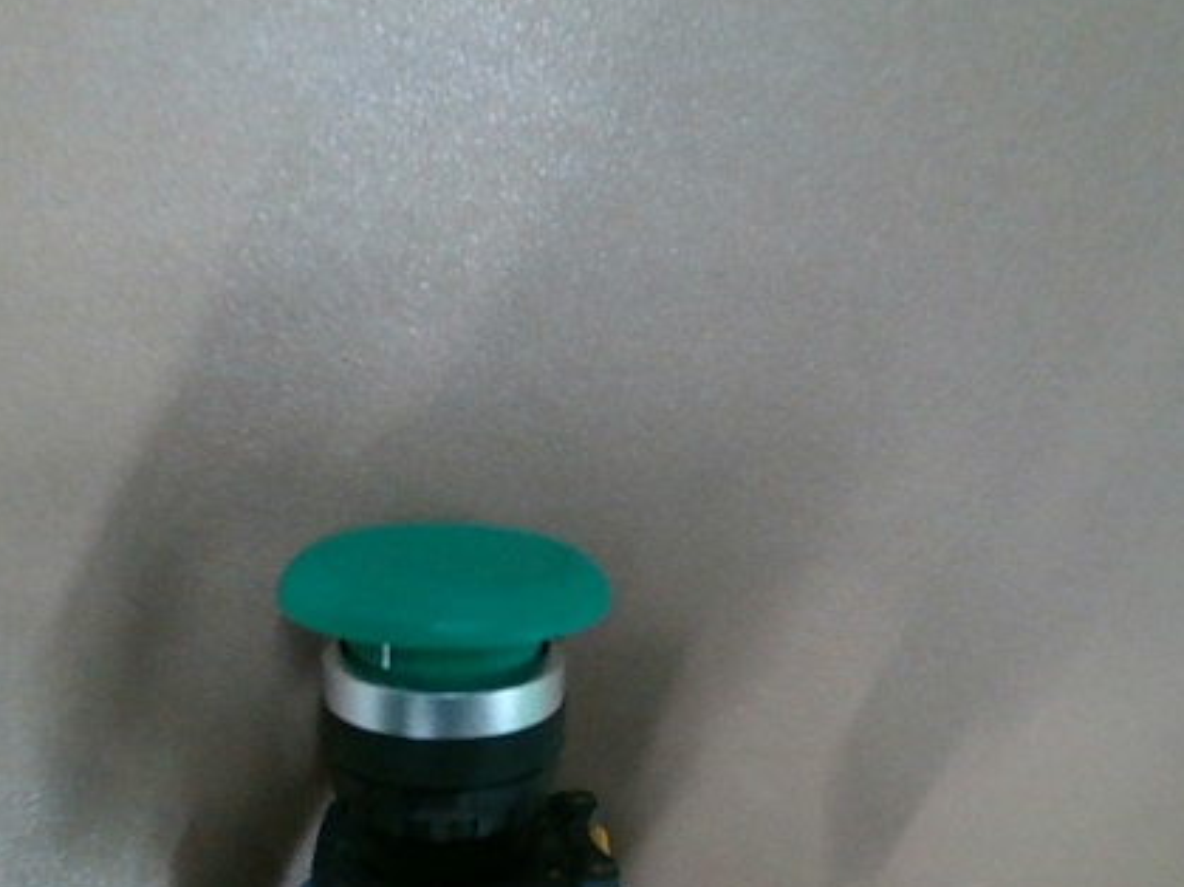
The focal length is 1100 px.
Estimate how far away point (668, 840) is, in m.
0.161
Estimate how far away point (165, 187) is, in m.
0.133
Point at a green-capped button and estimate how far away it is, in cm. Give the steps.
Pixel: (436, 605)
Opposite edges: (283, 605), (608, 605)
Size in pixels = 608 - 283 = 325 px
True size ~ 3.7 cm
Distance from the camera = focal length * true size / size in pixels = 1100 * 3.7 / 325 = 12.5 cm
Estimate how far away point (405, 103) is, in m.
0.135
